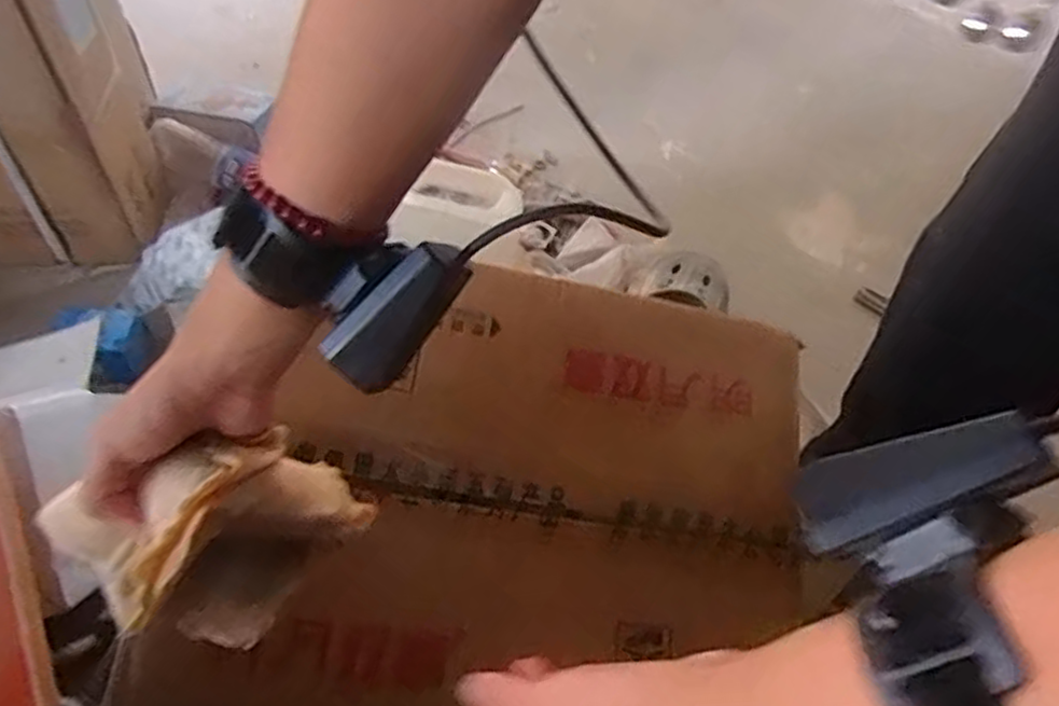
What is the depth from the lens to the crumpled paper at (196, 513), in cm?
35.9
